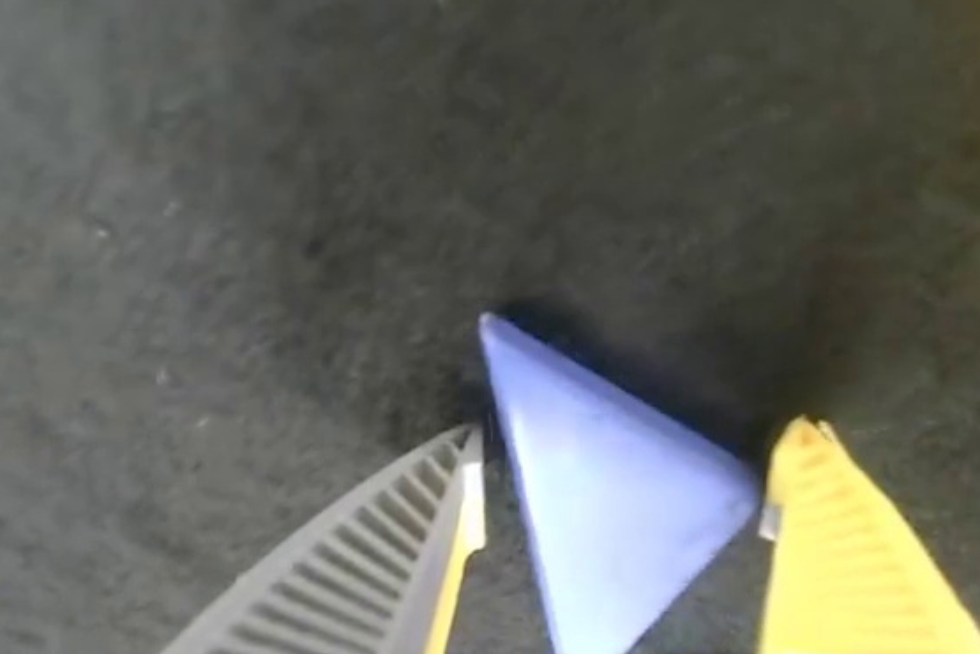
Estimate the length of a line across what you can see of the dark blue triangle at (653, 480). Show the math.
True size ≈ 3.3 cm
Edge pixels: (523, 511), (739, 461)
Apparent size = √((739 − 523)² + (511 − 461)²) = 222 px
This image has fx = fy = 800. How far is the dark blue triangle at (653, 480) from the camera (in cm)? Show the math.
Distance = focal length × true size / apparent size = 800 × 3.3 / 222 = 11.9 cm
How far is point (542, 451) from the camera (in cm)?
11.7
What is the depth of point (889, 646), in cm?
8.2
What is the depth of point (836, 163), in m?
0.10
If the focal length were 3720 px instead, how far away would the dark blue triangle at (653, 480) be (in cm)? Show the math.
Distance = focal length × true size / apparent size = 3720 × 3.3 / 222 = 55.3 cm
